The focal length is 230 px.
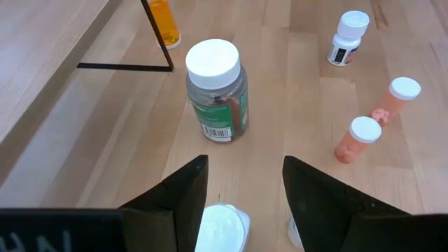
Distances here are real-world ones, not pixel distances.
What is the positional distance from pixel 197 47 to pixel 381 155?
24.7 centimetres

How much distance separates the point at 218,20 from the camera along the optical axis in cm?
46.0

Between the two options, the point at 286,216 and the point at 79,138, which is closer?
the point at 286,216

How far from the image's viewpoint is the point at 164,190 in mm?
70

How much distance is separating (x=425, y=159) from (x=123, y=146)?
379mm

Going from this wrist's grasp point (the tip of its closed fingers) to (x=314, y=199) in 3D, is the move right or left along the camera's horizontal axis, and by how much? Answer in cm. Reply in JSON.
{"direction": "right", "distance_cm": 2.0}

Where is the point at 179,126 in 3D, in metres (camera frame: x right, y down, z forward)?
(-0.066, -0.004, 0.322)

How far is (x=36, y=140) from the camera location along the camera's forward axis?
33.1 centimetres

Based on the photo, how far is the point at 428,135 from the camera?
0.278m

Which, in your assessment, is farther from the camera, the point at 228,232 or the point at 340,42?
the point at 340,42

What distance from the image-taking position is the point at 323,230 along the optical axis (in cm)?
7.1

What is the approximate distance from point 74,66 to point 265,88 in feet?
0.804

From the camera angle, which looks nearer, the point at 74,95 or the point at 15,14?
the point at 15,14

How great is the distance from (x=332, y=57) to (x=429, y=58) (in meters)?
0.151

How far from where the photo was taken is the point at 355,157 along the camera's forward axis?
0.834ft

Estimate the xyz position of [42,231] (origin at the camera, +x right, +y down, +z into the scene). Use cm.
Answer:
(-2.9, 1.6, 3.5)

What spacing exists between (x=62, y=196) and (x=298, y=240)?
284 millimetres

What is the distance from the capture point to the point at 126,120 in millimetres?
337

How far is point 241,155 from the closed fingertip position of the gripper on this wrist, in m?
0.179

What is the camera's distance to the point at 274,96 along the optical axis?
1.104ft

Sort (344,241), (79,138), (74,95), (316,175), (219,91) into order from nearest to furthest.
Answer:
(344,241) → (316,175) → (219,91) → (79,138) → (74,95)

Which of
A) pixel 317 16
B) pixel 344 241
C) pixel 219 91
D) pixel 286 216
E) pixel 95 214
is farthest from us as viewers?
pixel 317 16

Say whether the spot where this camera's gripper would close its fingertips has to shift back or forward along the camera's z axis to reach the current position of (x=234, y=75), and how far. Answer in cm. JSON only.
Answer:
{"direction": "forward", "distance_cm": 10.4}

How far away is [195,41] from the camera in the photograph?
16.89 inches

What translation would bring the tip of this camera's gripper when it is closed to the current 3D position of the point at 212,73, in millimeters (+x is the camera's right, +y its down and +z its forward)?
(-22, -69, 95)

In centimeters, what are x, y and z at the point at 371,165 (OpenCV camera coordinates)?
(17.1, 4.3, 26.4)

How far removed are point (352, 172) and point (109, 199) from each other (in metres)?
0.290
